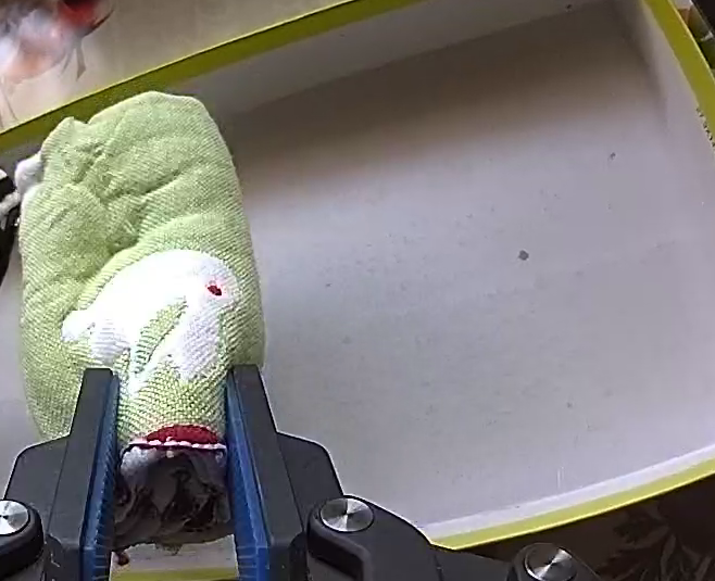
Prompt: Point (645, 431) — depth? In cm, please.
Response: It's 17.9 centimetres away.

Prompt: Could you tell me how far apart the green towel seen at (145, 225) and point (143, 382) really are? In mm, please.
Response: approx 42 millimetres

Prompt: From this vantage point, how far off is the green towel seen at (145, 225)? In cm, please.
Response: About 14.0 centimetres.

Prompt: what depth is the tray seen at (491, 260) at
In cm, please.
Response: It's 19.9 centimetres away.

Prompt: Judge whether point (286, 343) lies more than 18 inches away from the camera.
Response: Nope

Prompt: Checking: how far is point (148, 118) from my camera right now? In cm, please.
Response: About 14.9 centimetres from the camera.

